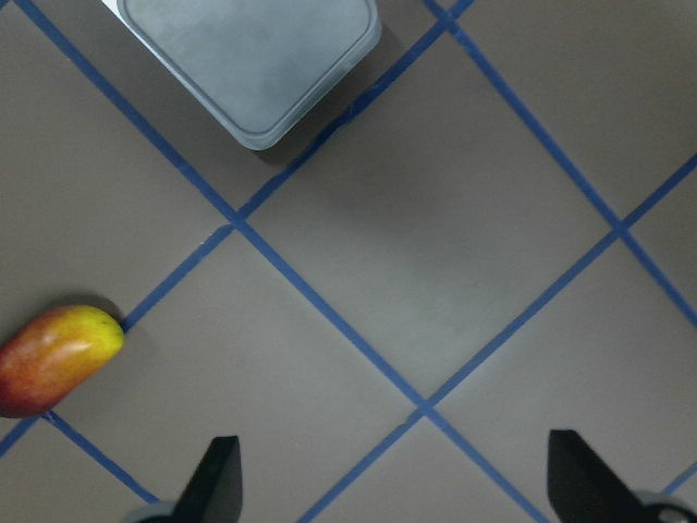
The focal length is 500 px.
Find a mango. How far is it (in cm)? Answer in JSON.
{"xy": [69, 342], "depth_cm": 38.5}
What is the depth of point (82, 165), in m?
0.409
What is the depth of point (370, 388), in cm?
46.0
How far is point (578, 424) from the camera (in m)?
0.482
